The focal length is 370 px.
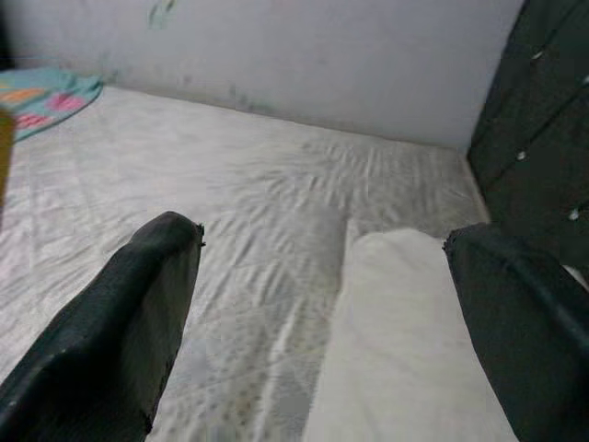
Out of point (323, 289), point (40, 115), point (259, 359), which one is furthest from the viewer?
point (40, 115)

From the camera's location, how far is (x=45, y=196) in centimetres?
76.6

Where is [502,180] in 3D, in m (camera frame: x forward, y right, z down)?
(0.835, 0.462, -0.087)

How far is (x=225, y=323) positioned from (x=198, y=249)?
474 mm

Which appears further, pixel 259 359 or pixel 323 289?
pixel 323 289

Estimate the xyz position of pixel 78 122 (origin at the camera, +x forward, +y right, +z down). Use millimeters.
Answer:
(1102, -638, -286)

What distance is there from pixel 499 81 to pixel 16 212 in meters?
1.164

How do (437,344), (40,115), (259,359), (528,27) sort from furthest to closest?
(40,115) → (528,27) → (259,359) → (437,344)

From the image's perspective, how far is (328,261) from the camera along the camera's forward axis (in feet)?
2.246

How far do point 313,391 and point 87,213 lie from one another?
550 mm

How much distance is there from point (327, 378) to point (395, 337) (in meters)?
0.085

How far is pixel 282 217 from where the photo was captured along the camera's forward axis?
78.4cm

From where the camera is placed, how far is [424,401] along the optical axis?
1.052ft

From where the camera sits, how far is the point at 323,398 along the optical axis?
38.5cm

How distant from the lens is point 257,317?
562 millimetres

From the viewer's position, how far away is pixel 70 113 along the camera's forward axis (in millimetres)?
1148

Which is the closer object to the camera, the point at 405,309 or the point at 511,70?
the point at 405,309

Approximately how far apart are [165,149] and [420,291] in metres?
0.791

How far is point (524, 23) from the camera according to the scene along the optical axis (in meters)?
0.907

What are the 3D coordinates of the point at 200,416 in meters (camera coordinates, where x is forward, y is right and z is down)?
(0.431, -0.109, 0.226)

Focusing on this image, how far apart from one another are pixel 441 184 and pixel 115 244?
77.0 centimetres

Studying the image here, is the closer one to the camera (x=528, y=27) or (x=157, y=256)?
(x=157, y=256)

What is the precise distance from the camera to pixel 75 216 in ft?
2.351
